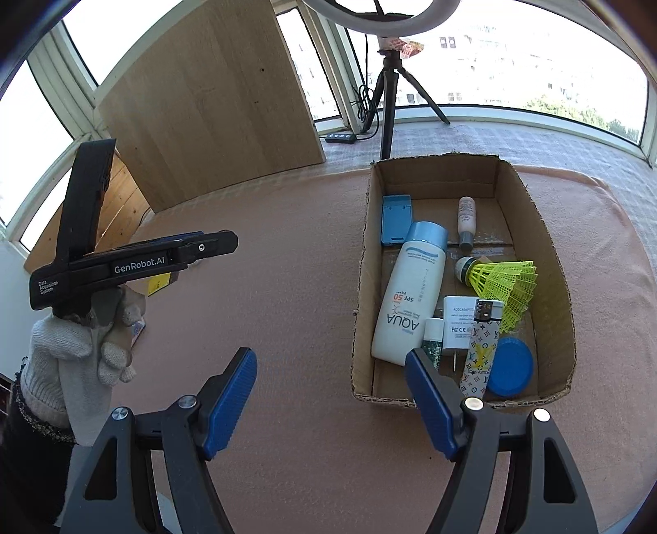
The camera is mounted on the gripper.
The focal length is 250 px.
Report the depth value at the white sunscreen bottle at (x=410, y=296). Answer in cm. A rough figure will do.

21

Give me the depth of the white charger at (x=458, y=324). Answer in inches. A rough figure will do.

7

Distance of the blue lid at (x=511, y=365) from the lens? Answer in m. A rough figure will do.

0.16

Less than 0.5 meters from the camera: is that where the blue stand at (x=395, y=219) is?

yes

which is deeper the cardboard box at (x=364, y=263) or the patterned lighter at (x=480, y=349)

cardboard box

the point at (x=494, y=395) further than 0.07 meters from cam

yes

